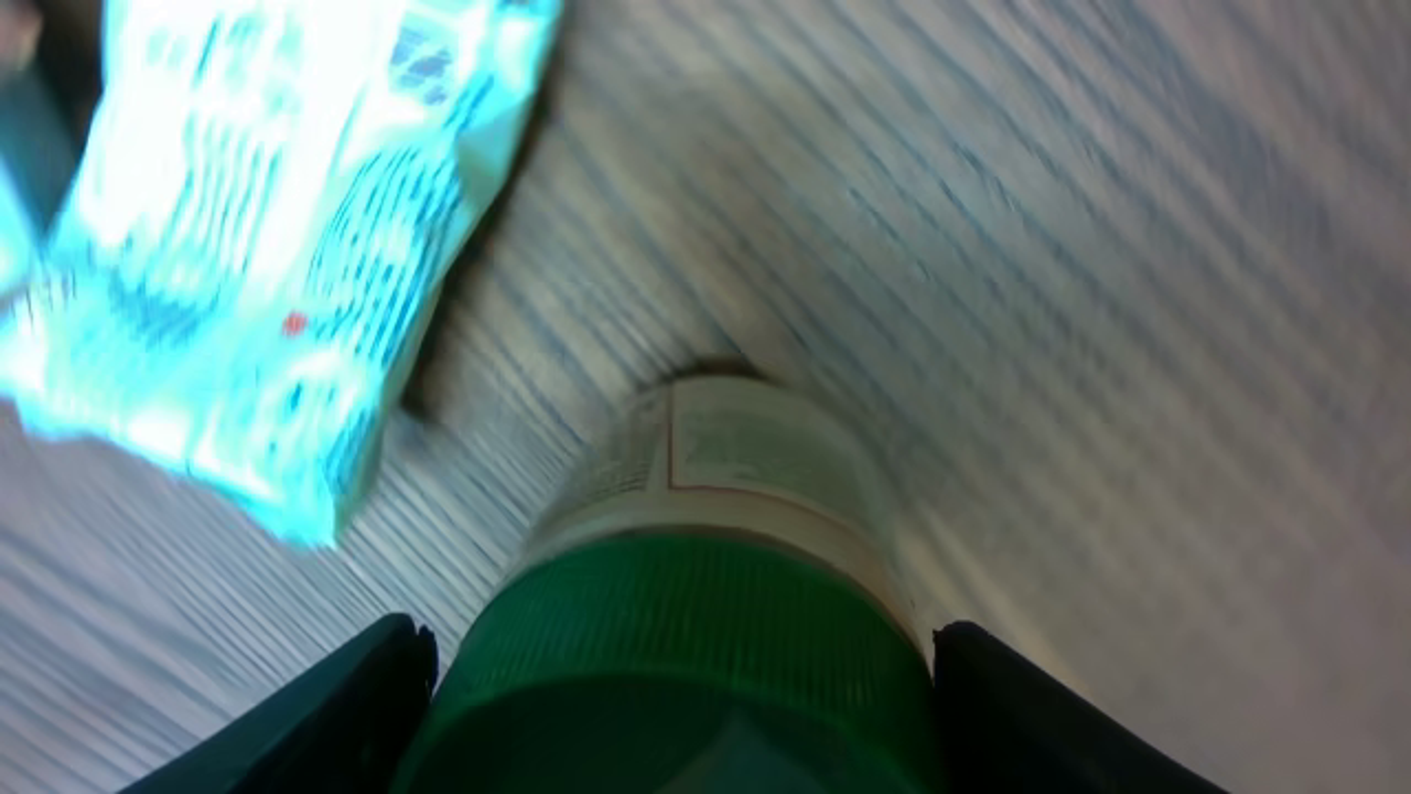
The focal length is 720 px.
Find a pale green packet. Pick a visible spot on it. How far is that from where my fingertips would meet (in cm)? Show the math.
Where the fingertips would meet: at (698, 656), depth: about 9.5 cm
Pale green packet: at (311, 120), depth: about 13.1 cm
Forward = object depth - fingertip depth = 13.1 - 9.5 = 3.6 cm
Right of the fingertips: about -7.2 cm
Down from the fingertips: about -8.5 cm
Straight-line distance = sqrt(forward^2 + right^2 + down^2) = sqrt(3.6^2 + (-7.2)^2 + (-8.5)^2) = 11.7 cm
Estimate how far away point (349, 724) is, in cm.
7.2
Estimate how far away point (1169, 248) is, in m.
0.150
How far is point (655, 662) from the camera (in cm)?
6.7
